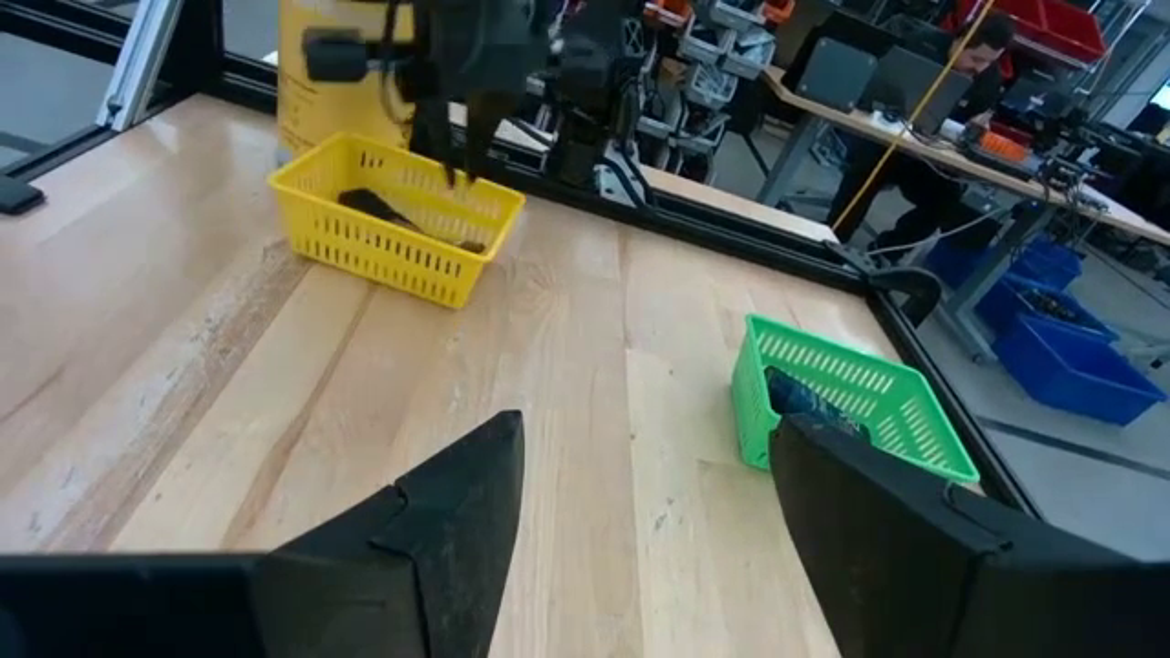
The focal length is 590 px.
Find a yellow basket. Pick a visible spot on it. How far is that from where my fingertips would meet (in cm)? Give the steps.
Where the fingertips would meet: pixel (646, 433), depth ≈ 10.9 cm
Yellow basket: pixel (404, 258), depth ≈ 39.9 cm
Ahead = object depth - fingertip depth = 39.9 - 10.9 = 29.0 cm
Right of the fingertips ≈ -13.5 cm
Down from the fingertips ≈ -6.8 cm
Total distance = sqrt(ahead^2 + right^2 + down^2) = sqrt(29.0^2 + (-13.5)^2 + (-6.8)^2) = 32.7 cm
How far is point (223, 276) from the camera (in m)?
0.374
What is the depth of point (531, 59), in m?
0.310
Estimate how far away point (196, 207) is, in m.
0.417
